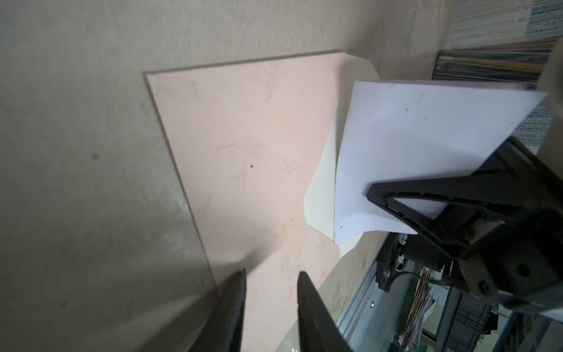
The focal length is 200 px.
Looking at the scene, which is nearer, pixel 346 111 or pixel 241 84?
pixel 241 84

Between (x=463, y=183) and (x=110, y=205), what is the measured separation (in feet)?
0.604

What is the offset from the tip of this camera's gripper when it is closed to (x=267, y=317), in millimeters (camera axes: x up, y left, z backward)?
(-34, 1, -27)

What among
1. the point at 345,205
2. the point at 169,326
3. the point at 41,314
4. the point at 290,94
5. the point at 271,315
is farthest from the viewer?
the point at 345,205

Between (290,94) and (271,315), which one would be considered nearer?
(290,94)

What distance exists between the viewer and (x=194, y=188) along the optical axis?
72mm

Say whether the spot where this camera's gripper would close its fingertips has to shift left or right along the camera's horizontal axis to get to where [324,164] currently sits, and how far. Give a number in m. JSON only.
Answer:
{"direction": "right", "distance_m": 0.037}

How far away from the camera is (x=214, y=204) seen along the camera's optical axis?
0.079 metres

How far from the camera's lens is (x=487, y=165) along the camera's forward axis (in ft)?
0.421

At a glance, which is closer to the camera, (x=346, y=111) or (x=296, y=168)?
(x=296, y=168)

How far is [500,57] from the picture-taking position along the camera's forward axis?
10.94 inches

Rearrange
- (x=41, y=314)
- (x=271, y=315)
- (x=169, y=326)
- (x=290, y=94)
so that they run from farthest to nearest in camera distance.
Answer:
(x=271, y=315)
(x=290, y=94)
(x=169, y=326)
(x=41, y=314)

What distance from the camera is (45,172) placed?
4.6cm

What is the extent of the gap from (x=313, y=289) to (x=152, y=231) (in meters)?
0.063

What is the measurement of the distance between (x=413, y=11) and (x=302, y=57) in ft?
0.638

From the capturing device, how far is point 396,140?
0.126 meters

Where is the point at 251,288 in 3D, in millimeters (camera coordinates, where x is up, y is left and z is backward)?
(-59, 10, -105)

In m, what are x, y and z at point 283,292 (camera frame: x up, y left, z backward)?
(-0.075, -0.008, -0.128)

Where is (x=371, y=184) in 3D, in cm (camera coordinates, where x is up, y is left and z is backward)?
(-1.1, -7.8, -15.2)

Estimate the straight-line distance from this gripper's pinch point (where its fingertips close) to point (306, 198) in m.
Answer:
0.052

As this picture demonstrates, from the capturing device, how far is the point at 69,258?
0.170ft

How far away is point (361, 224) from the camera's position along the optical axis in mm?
179

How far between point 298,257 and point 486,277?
0.403 ft

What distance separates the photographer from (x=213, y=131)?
0.072m

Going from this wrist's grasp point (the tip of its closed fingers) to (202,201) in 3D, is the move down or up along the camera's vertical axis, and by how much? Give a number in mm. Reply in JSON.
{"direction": "up", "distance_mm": 40}

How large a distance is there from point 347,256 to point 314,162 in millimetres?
129

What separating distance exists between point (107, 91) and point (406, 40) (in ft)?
0.852
